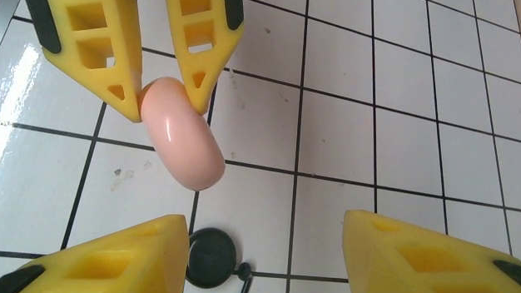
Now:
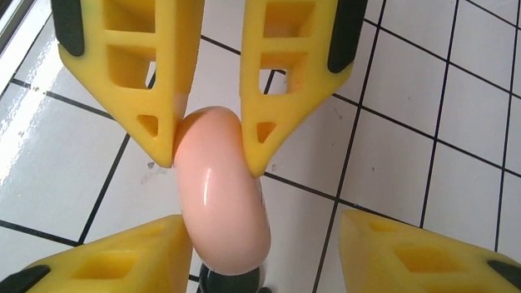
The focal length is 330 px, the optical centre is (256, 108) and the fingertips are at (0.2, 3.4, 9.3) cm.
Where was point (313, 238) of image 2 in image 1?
[280, 210]
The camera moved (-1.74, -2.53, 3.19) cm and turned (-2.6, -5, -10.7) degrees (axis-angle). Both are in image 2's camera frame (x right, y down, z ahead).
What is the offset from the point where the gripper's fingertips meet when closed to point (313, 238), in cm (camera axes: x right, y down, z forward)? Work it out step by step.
Same point in image 1: (280, 210)
Lens distortion: small
Without the rotation = (280, 210) rotated by (2.6, 5, 10.7) degrees = (291, 200)
Disparity in y = 200 − 238 = -38 px
Pixels from centre = 200 − 108 = 92 px
Depth = (focal length × move down − pixels from centre × move ahead) ÷ disparity = (330 × (-2.53) − 92 × 3.19) ÷ (-38) = (-834.9 − 293.48) ÷ (-38) = -1128.38 ÷ (-38) = 29.7 cm
Right of the camera = (x − centre x) × depth ÷ focal length = (313 − 256) × 29.7 ÷ 330 = 5.1 cm
Down from the camera = (y − centre y) × depth ÷ focal length = (238 − 108) × 29.7 ÷ 330 = 11.7 cm
Offset = (right, down, depth) − fingertips = (5.1, 11.7, 29.7) − (0.2, 3.4, 9.3) = (4.9, 8.3, 20.4) cm
Between the fingers? no
